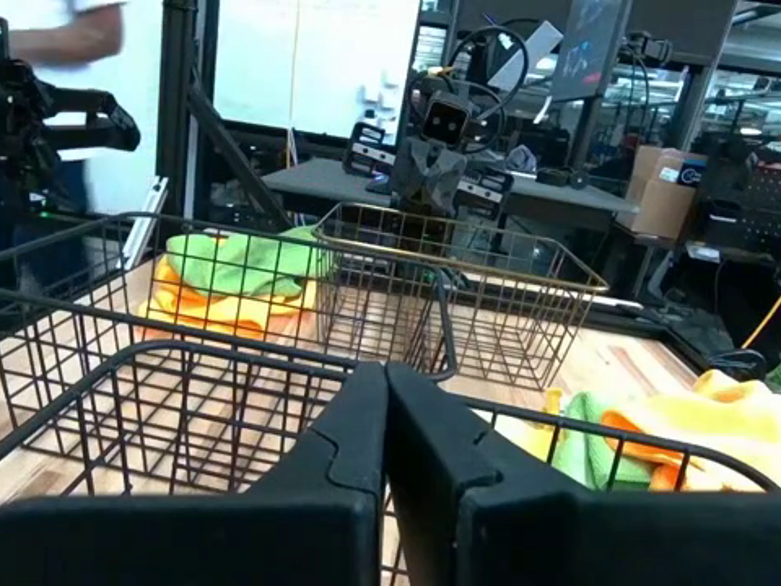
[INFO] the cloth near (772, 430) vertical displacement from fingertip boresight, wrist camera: 18.5 centimetres down
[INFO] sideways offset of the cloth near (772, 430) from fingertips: 32.6 centimetres to the right
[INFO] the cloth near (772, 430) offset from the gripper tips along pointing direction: 24.8 centimetres
